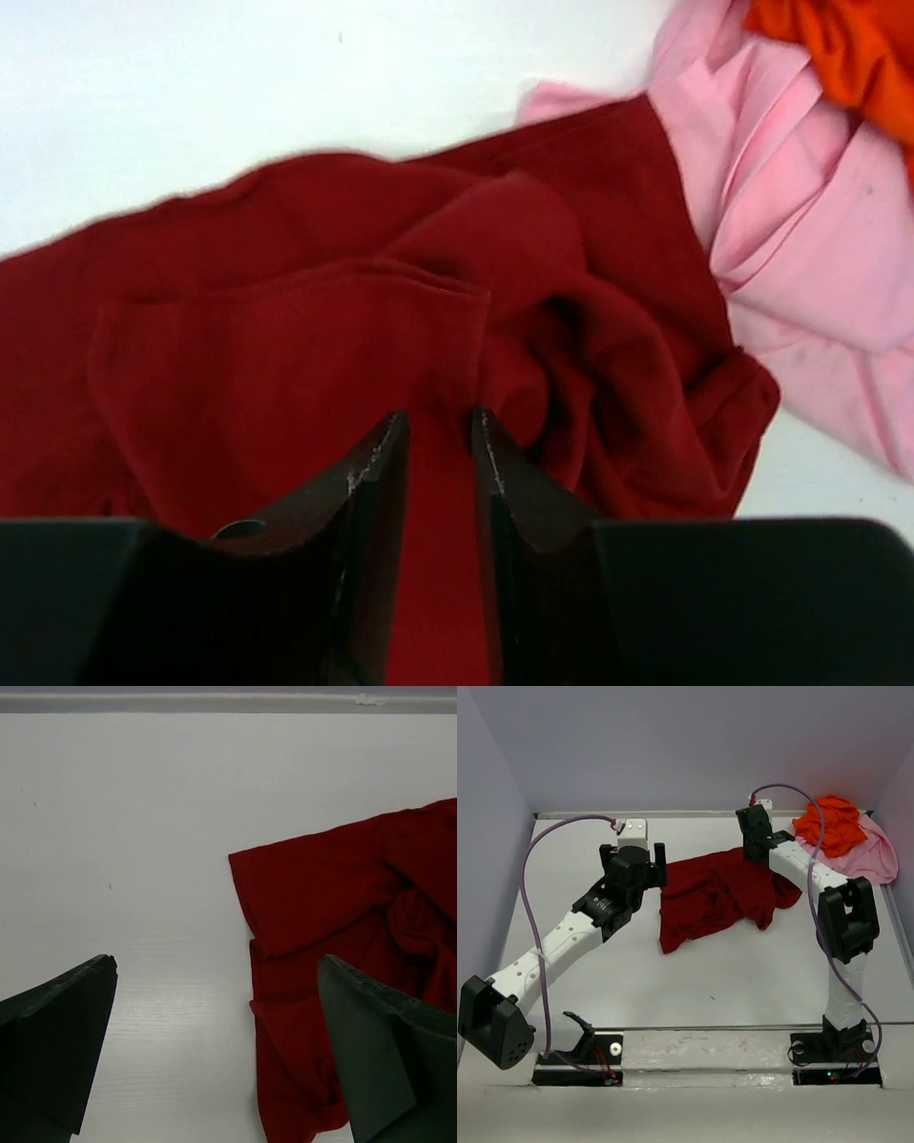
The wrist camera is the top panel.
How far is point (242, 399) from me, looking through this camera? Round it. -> 21 centimetres
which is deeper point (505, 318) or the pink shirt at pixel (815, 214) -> The pink shirt at pixel (815, 214)
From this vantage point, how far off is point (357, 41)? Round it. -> 24 centimetres
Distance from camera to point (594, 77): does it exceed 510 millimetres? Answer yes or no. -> No
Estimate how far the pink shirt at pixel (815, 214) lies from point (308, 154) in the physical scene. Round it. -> 21 centimetres
